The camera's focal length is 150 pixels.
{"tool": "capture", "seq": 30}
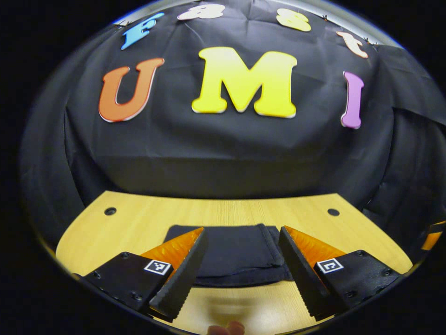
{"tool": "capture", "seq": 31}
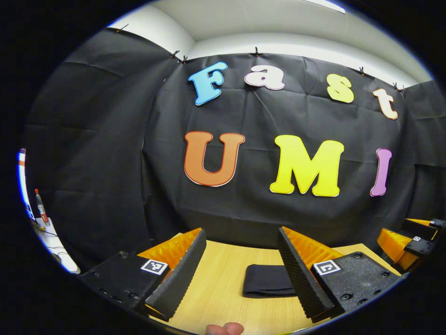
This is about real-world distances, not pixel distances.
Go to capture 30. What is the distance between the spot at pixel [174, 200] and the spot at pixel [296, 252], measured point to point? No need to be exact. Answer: 55 centimeters.
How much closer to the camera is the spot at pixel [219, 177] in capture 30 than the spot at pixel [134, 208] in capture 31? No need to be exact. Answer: 23 centimeters.
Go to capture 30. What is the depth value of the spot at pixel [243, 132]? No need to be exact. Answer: 47 centimeters.
